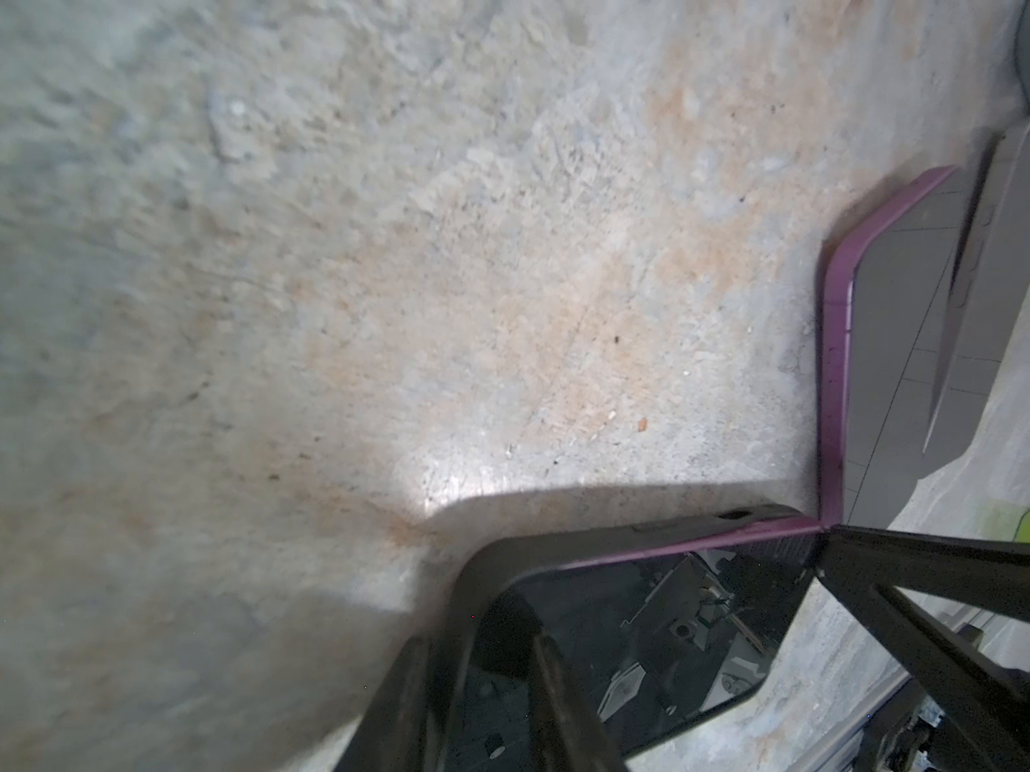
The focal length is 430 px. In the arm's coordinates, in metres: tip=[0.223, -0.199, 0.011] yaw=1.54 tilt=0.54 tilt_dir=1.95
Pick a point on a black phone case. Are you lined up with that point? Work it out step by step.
Black phone case: at (485, 555)
Where the gripper would land: (472, 661)
Error right in the image: about 0.005 m
Error up in the image: about 0.020 m
Image right, in the arm's axes = (cos(yaw), sin(yaw)) = (cos(1.54), sin(1.54)) = (0.031, 1.000)
Image up, in the arm's axes = (-sin(yaw), cos(yaw)) = (-1.000, 0.031)
Move = error right * image right + error up * image up = 0.005 * (0.031, 1.000) + 0.020 * (-1.000, 0.031) = (-0.020, 0.006) m
Goal = tip + move = (0.223, -0.199) + (-0.020, 0.006) = (0.203, -0.193) m
Length of the move = sqrt((-0.020)^2 + 0.006^2) = 0.021 m
Lined up (within 0.02 m)? 0.021 >= 0.02, so no
